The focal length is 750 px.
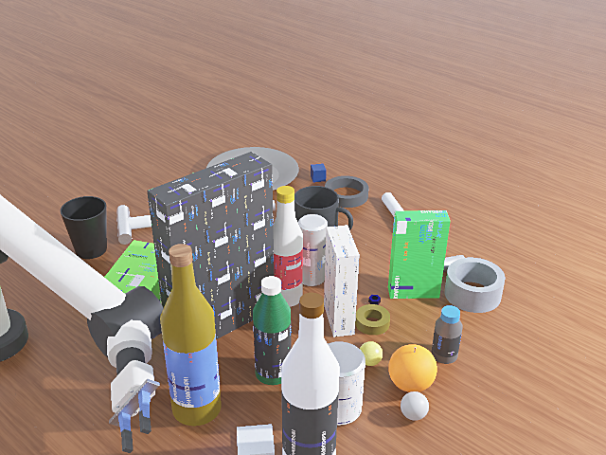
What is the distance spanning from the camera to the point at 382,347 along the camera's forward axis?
127.8 cm

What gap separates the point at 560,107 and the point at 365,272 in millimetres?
966

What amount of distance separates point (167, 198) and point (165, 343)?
212 mm

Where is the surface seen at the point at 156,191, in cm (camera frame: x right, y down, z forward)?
(-21.9, -5.5, 111.8)

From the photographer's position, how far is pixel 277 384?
1.204m

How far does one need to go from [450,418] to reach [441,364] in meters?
0.117

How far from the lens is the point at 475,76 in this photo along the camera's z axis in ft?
7.427

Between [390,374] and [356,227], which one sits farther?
[356,227]

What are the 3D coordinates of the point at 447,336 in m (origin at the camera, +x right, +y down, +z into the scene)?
(0.235, 0.176, 1.212)

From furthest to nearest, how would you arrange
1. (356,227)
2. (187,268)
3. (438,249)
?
(356,227), (438,249), (187,268)

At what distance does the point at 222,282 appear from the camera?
123.7cm

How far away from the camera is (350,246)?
4.016 ft

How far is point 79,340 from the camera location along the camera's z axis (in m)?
1.286

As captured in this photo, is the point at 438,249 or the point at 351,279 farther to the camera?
the point at 438,249

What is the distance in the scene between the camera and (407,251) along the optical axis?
1325 millimetres

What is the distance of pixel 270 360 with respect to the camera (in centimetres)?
117.3

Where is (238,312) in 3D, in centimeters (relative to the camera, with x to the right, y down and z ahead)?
(-11.3, 14.7, 129.5)

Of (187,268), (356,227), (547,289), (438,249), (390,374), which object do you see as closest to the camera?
(187,268)

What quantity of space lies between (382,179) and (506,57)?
0.908 meters

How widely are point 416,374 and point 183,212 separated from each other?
1.423 feet

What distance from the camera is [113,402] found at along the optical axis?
1.052 meters

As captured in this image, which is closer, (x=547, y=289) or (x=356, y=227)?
(x=547, y=289)

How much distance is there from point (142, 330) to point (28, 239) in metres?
0.218
